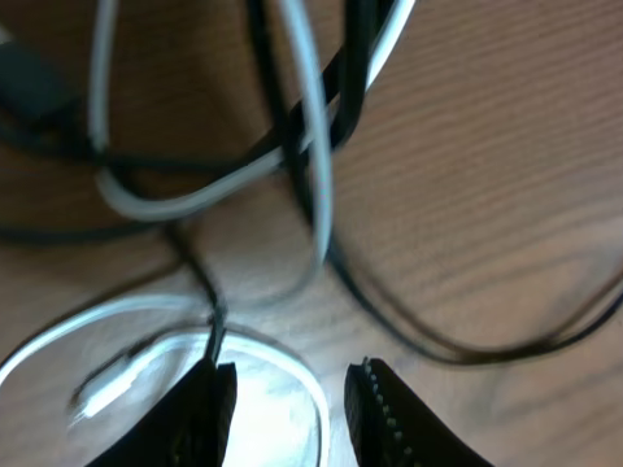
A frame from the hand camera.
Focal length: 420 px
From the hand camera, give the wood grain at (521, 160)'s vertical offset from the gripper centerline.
2.1 cm up.
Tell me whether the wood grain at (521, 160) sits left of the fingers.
No.
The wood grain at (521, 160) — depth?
Roughly 18.0 cm.
